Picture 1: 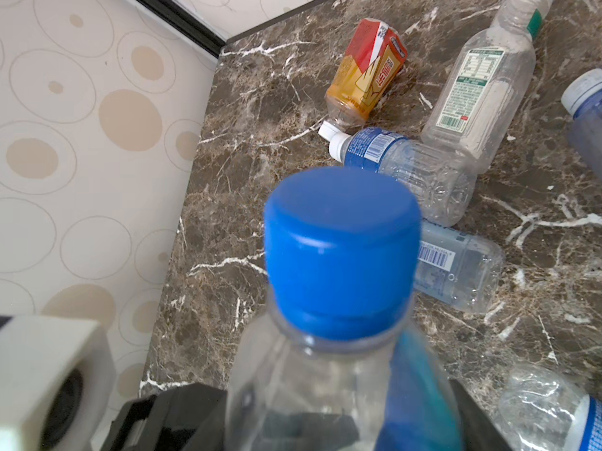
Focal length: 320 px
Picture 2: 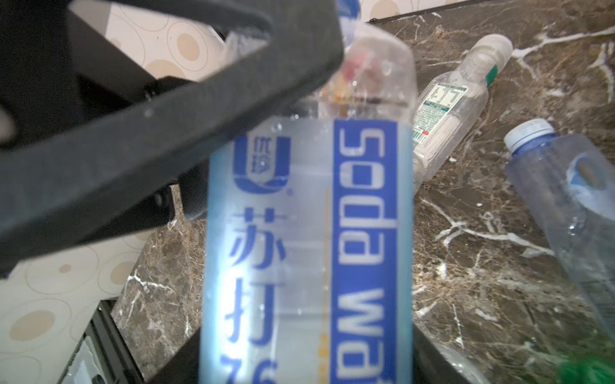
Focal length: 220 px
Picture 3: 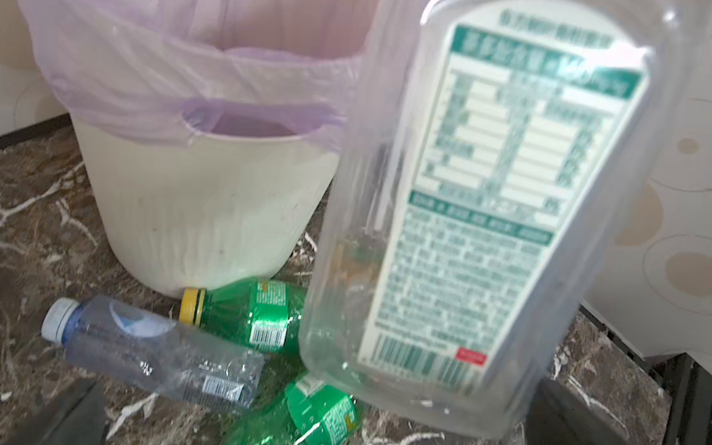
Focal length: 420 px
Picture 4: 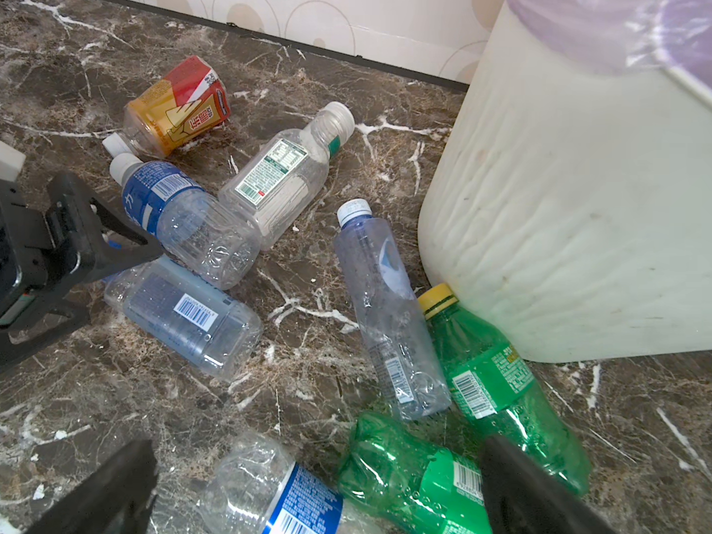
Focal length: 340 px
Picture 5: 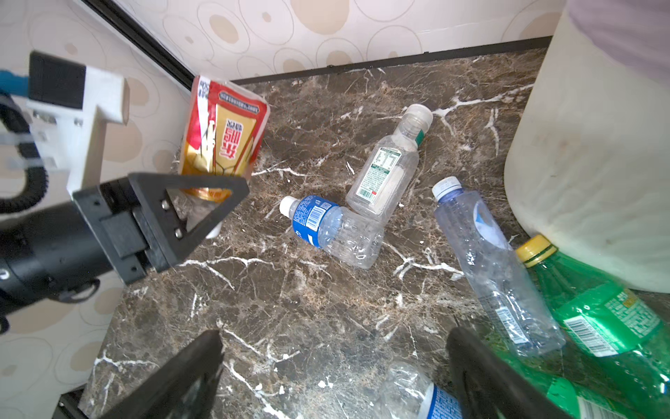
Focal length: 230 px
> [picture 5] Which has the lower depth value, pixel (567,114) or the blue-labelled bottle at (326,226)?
Going with pixel (567,114).
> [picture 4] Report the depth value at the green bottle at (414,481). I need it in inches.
Roughly 9.2 in.
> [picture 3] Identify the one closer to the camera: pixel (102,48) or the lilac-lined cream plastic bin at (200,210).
That's pixel (102,48).
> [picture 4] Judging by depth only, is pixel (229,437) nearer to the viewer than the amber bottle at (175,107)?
Yes.
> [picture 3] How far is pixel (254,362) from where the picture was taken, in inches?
14.8 in.
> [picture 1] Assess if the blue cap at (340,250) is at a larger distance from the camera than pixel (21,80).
No.
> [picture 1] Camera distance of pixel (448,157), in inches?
Close to 10.0 in.
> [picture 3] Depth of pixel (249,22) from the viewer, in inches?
Around 16.8 in.
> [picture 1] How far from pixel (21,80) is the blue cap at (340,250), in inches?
I'd say 26.5 in.
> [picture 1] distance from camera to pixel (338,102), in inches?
Approximately 14.1 in.
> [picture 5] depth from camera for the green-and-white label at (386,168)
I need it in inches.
Its depth is about 11.8 in.
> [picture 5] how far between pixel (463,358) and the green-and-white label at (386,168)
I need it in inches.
About 9.4 in.
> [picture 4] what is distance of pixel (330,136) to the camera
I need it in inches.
About 13.5 in.
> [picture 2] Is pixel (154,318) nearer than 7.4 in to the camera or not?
No.
